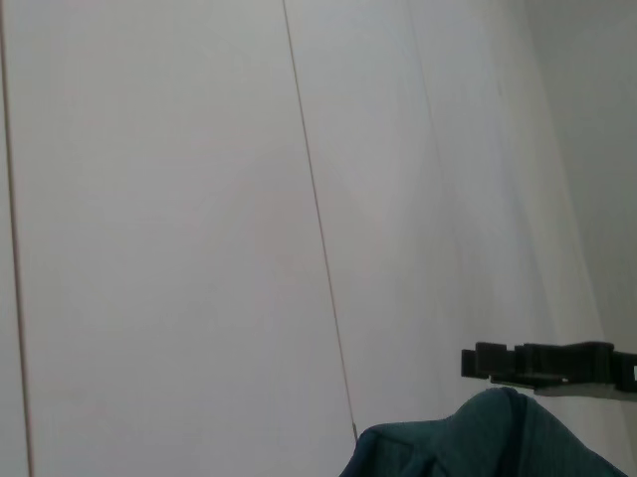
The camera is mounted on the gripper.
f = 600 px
Estimate, in the real 3D scene, the distance from the spot at pixel <52, 316> to the spot at pixel <614, 193>.
As the crow flies, the spot at pixel <52, 316> to the spot at pixel <614, 193> is 58.5in.

The spot at pixel <551, 274> vs the spot at pixel <576, 208>, which is nearer the lens?
The spot at pixel <551, 274> and the spot at pixel <576, 208> differ in depth, and the closer of them is the spot at pixel <551, 274>.

Along the viewing direction, how far away is the spot at pixel <327, 207>?
The estimated depth of the spot at pixel <327, 207> from the camera is 30.4in.

